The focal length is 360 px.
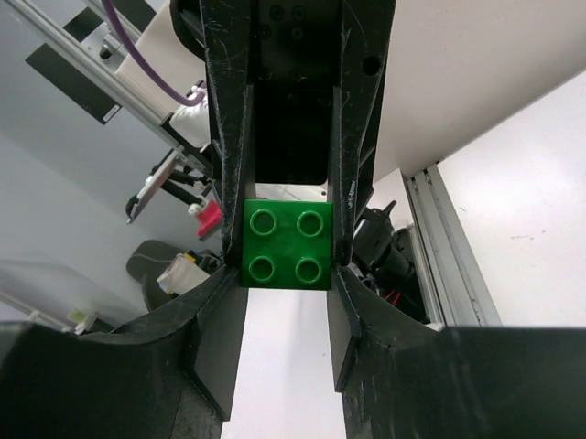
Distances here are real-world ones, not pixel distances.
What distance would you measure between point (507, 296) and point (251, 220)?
0.414 m

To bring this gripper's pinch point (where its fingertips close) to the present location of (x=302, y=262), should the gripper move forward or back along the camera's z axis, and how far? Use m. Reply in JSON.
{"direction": "back", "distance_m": 0.021}

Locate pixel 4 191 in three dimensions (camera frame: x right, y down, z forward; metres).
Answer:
(-1.914, -0.163, 2.289)

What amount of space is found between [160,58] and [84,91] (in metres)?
0.399

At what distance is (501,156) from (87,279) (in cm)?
285.2

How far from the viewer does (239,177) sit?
5.11 inches

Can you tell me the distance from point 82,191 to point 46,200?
0.820 feet

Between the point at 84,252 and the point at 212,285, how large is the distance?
288.9 centimetres

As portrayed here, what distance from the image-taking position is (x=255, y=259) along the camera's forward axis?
0.126 metres

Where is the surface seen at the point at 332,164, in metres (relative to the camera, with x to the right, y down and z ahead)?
(0.012, -0.020, 0.138)

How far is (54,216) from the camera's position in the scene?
2.400 meters

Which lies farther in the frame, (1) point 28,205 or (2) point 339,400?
(1) point 28,205

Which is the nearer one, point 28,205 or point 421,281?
point 421,281

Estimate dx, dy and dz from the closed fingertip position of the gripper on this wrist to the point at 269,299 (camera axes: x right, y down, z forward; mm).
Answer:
(-67, 172, 680)

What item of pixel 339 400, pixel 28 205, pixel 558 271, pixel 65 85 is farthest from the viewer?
pixel 28 205

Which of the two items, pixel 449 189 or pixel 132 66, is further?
pixel 132 66

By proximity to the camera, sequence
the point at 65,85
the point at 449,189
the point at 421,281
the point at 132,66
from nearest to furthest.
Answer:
the point at 421,281
the point at 449,189
the point at 132,66
the point at 65,85

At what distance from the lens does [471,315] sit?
454mm

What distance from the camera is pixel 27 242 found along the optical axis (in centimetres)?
245.6

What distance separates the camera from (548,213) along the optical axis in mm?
461

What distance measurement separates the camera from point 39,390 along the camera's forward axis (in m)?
0.036

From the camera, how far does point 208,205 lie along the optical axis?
4.997ft

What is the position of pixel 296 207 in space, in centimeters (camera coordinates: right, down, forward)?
(-0.2, -0.4, 13.2)

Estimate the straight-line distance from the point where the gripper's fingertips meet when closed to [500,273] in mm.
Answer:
406

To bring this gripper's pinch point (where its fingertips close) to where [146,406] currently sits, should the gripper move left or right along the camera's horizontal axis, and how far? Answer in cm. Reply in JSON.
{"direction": "left", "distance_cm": 1.9}

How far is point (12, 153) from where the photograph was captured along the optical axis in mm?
2178

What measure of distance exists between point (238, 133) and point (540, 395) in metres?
0.123
